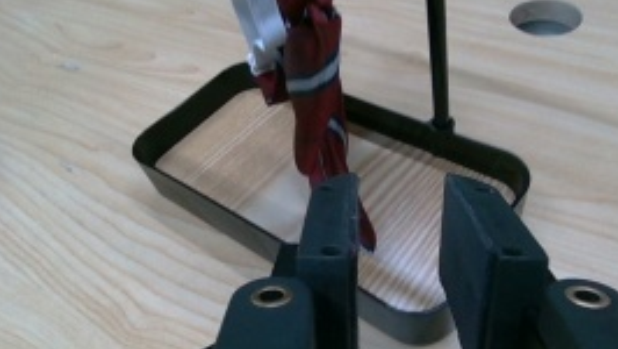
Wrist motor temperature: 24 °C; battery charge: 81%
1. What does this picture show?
A dark red cloth with grey stripes hangs over a black-rimmed tray on a pale wooden surface, with a black gripper's two fingers in the foreground.
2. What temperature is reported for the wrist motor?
The wrist motor temperature is 24 °C.
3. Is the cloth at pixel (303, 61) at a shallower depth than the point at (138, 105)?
Yes
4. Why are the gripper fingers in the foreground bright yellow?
The gripper fingers in the foreground are black, not bright yellow.
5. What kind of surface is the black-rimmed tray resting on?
A light wood-grain tabletop
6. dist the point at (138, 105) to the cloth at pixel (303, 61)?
23.1 centimetres
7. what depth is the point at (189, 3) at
47.0 centimetres
